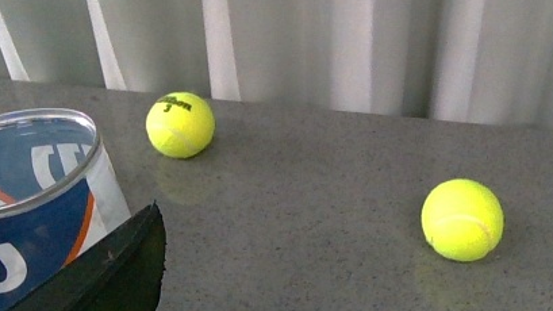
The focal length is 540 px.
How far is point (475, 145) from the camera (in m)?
0.62
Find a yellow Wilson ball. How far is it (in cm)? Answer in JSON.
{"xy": [463, 214], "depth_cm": 42.3}
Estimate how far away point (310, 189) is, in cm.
54.3
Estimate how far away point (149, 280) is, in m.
0.09
